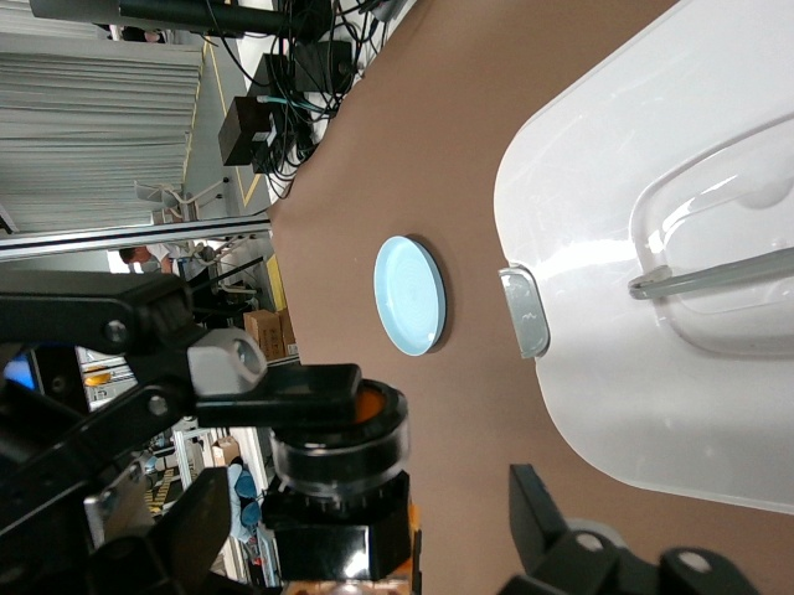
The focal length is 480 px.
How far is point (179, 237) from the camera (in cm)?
124.0
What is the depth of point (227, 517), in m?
0.146
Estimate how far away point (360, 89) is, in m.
0.786
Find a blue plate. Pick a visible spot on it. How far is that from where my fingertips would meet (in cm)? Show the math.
Where the fingertips would meet: pixel (368, 474), depth ≈ 16.4 cm
Blue plate: pixel (410, 288), depth ≈ 74.4 cm
Forward = object depth − fingertip depth = 74.4 − 16.4 = 58.0 cm
Right of the fingertips ≈ 2.6 cm
Down from the fingertips ≈ -7.7 cm
Total distance = √(forward² + right² + down²) = √(58.0² + 2.6² + (-7.7)²) = 58.6 cm
